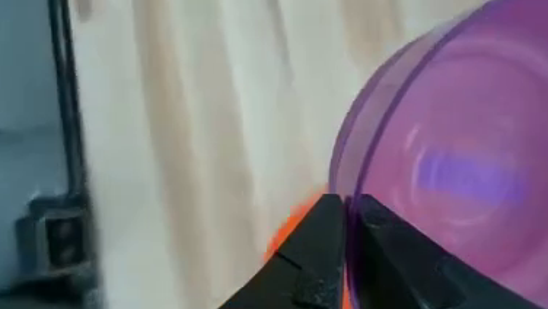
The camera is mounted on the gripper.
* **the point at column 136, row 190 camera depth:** 388 millimetres
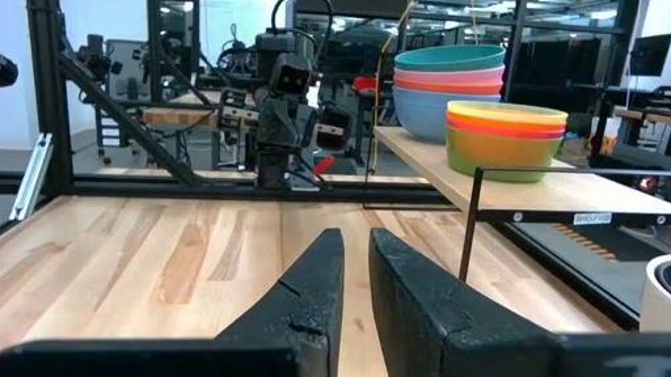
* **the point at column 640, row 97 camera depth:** 2805 millimetres
